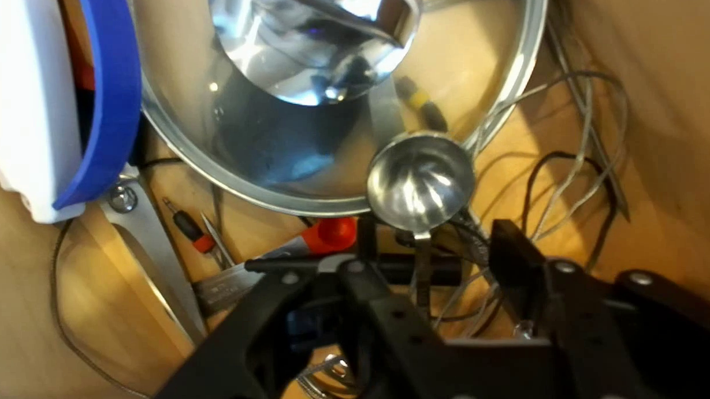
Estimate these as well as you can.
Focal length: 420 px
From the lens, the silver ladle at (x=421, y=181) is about eighteen centimetres away.
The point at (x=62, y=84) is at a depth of seventeen centimetres.
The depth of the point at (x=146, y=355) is twenty centimetres.
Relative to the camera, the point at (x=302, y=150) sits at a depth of nineteen centimetres.
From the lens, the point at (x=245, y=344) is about nine centimetres away.
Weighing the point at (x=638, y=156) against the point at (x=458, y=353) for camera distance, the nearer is the point at (x=458, y=353).
